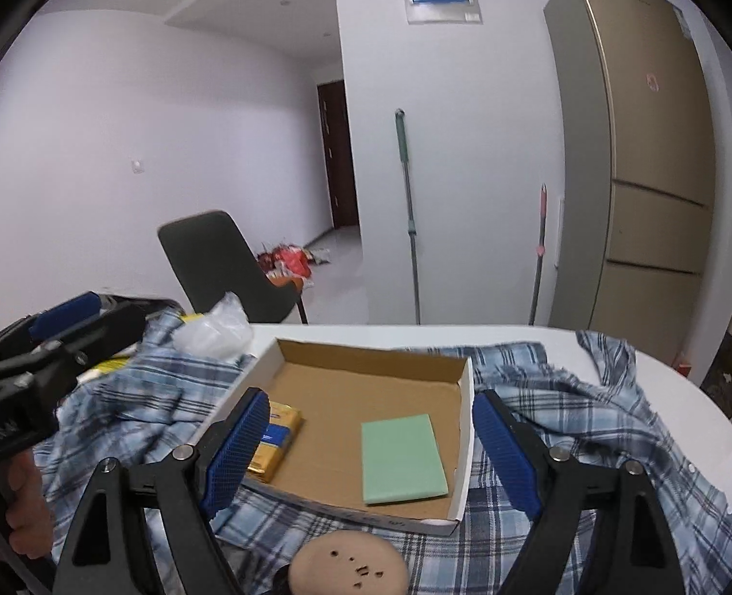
Distance of the plaid shirt seen at x=573, y=424 from the lens?
roughly 213 millimetres
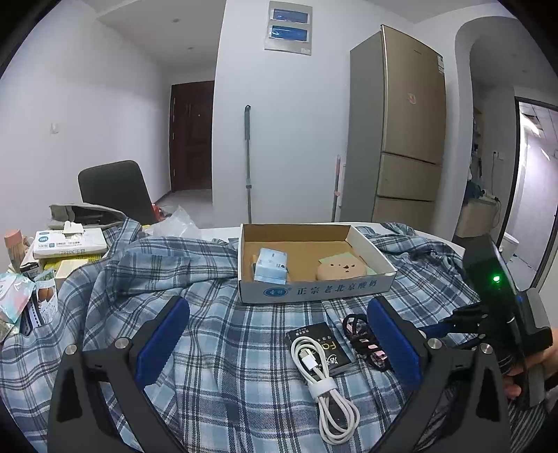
Distance of the black pack seen at x=326, y=344 from the lens?
roughly 197 millimetres
